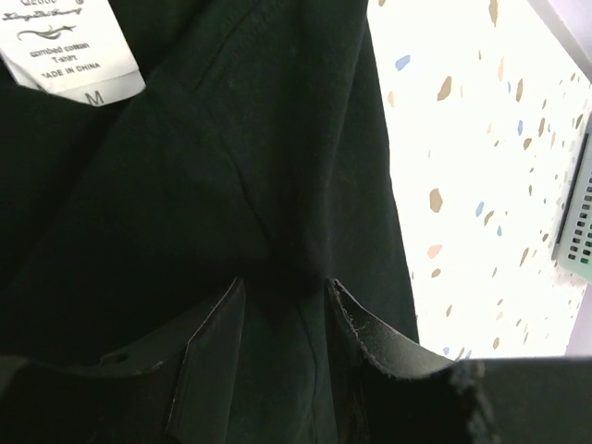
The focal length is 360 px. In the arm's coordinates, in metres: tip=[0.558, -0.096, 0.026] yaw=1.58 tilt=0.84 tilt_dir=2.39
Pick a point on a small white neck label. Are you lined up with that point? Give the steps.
Small white neck label: at (65, 48)
Spot straight below the gripper: (269, 276)
Offset right in the image ≈ -0.062 m
Offset up in the image ≈ 0.083 m
Image right, in the arm's axes = (cos(yaw), sin(yaw)) = (cos(1.58), sin(1.58)) = (-0.009, 1.000)
Image up, in the arm's axes = (-sin(yaw), cos(yaw)) = (-1.000, -0.009)
Move = offset right * image right + offset up * image up = -0.062 * (-0.009, 1.000) + 0.083 * (-1.000, -0.009) = (-0.082, -0.063) m
New position = tip + move = (0.558, -0.096) + (-0.082, -0.063) = (0.476, -0.159) m
Distance to move = sqrt((-0.082)^2 + (-0.063)^2) = 0.103 m
Lined up (within 0.02 m)? 0.103 >= 0.02, so no
